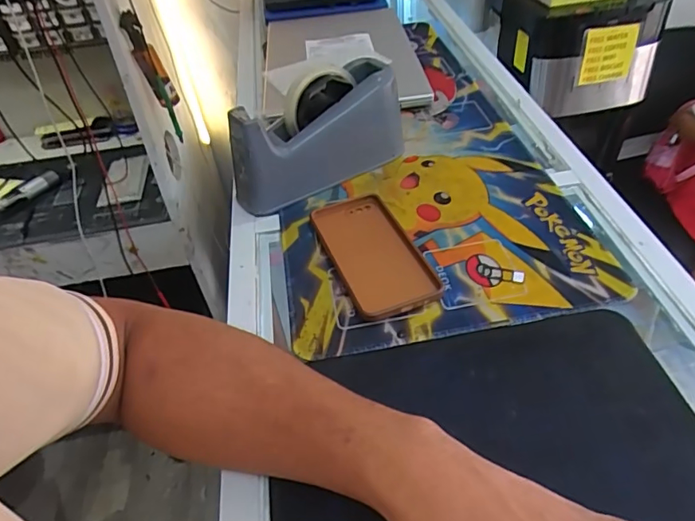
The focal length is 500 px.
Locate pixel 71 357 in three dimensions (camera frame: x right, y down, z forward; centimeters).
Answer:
(-15.6, 5.5, 29.3)

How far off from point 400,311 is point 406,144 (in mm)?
265

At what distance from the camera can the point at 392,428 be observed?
28.1 cm

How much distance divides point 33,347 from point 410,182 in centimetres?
38.8

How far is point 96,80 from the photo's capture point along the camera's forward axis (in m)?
1.091

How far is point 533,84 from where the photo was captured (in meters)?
1.082

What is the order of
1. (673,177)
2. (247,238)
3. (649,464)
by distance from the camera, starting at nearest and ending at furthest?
(649,464) < (247,238) < (673,177)

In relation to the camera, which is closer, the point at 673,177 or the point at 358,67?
the point at 358,67

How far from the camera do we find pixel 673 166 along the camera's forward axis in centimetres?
132.2

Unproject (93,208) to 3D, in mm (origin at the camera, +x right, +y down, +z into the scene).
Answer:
(-494, -102, 1006)

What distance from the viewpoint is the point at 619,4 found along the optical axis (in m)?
1.000

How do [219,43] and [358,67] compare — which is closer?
[358,67]

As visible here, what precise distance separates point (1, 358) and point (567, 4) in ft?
3.667

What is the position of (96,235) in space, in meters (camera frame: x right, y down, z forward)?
(-0.473, -0.048, 0.975)

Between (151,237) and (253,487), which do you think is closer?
(253,487)

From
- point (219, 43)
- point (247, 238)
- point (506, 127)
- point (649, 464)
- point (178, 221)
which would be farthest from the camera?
point (219, 43)

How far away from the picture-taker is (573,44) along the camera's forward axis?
1.040m

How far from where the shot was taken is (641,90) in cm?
111.2

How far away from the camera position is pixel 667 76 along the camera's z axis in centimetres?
109.5

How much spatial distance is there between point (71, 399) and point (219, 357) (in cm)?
8.4

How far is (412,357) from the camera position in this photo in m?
0.394

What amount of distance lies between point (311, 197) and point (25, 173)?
2.755 feet

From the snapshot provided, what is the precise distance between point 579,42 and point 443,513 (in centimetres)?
107.4
